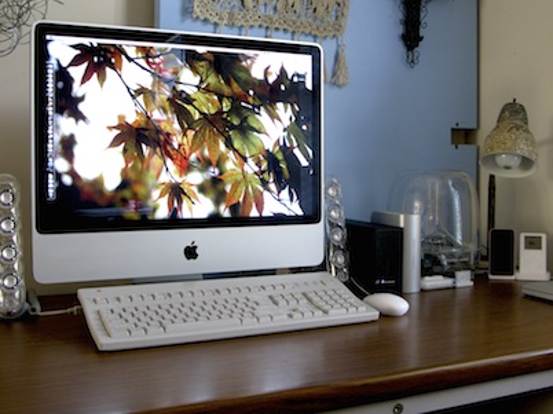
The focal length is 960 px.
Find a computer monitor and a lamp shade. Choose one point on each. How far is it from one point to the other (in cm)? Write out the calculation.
Computer monitor: pixel (172, 154), depth ≈ 184.9 cm
Lamp shade: pixel (511, 145), depth ≈ 211.5 cm
Gap across the image ≈ 71.2 cm
Depth gap = 211.5 - 184.9 = 26.6 cm
Straight-line distance = sqrt(gap across the image^2 + depth gap^2) = sqrt(71.2^2 + 26.6^2) = 76.0 cm
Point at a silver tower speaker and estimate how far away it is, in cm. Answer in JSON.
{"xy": [336, 230], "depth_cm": 208.6}
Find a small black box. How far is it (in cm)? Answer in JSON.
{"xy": [376, 255], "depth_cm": 199.9}
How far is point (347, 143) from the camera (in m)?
2.336
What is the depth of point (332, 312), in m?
1.735
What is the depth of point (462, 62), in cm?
252.1
